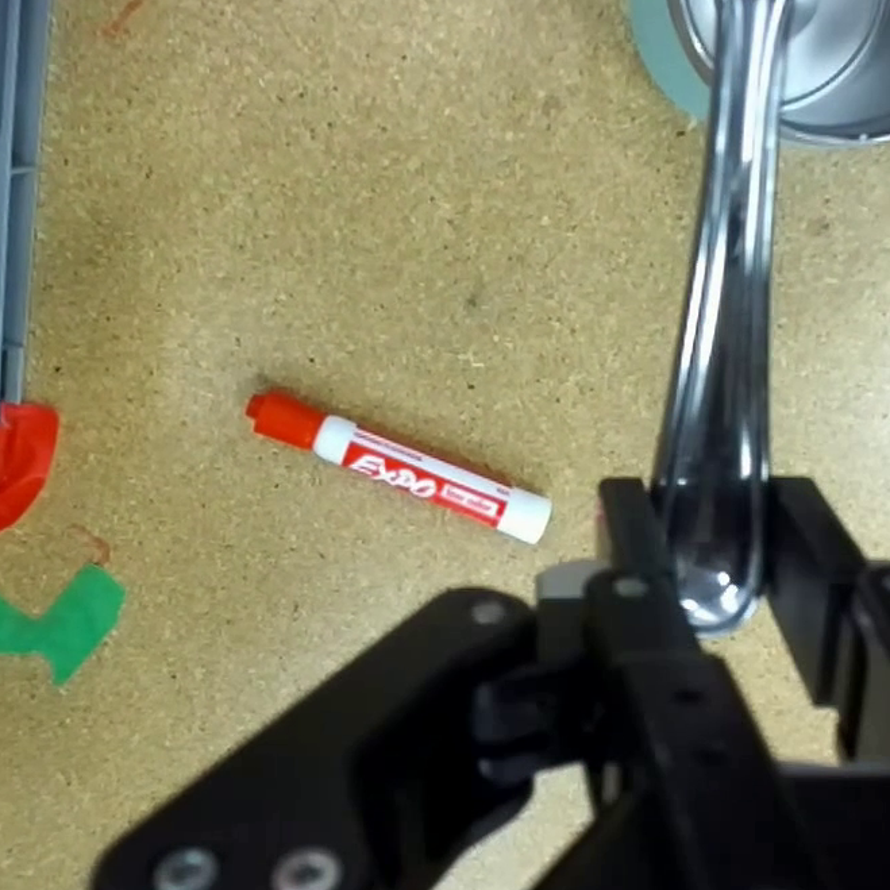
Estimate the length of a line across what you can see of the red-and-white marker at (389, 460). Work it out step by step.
True size ≈ 12.4 cm
Edge pixels: (249, 404), (545, 524)
Apparent size = √((545 − 249)² + (524 − 404)²) = 319 px
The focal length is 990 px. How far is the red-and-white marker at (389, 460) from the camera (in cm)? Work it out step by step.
Depth = focal length × true size / apparent size = 990 × 12.4 / 319 = 38.5 cm
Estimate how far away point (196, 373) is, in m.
0.387
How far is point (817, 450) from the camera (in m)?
0.392
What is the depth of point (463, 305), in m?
0.374
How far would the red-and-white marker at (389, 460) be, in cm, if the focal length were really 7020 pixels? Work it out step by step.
Depth = focal length × true size / apparent size = 7020 × 12.4 / 319 = 272.9 cm
